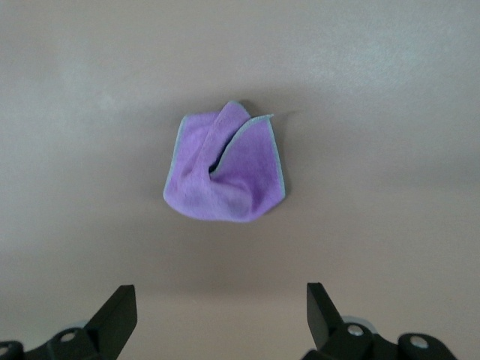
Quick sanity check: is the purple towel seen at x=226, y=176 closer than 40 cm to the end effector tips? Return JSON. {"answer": true}
